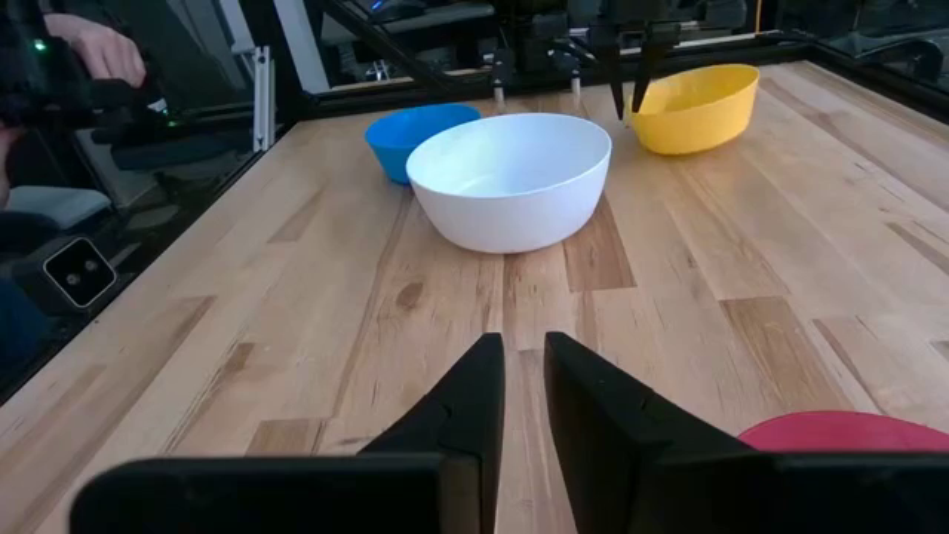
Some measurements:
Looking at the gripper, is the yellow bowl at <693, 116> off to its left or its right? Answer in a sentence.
With respect to the fingers, the yellow bowl at <693, 116> is located on the right.
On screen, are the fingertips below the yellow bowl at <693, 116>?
Yes.
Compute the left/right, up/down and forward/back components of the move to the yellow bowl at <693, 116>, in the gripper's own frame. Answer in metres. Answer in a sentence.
Measured from the fingertips in gripper coordinates, the yellow bowl at <693, 116> lies 0.174 metres to the right, 0.034 metres up and 0.338 metres forward.
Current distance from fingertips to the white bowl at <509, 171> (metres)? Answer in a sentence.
The distance from the fingertips to the white bowl at <509, 171> is 0.345 metres.
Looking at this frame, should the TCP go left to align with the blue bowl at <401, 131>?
Yes.
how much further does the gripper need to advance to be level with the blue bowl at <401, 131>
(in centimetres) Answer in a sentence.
For the fingertips to be even with the blue bowl at <401, 131>, the arm must advance 42.3 centimetres.
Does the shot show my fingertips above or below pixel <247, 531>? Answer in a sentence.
In the shot, the fingertips are above pixel <247, 531>.
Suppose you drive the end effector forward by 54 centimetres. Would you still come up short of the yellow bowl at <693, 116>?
No.
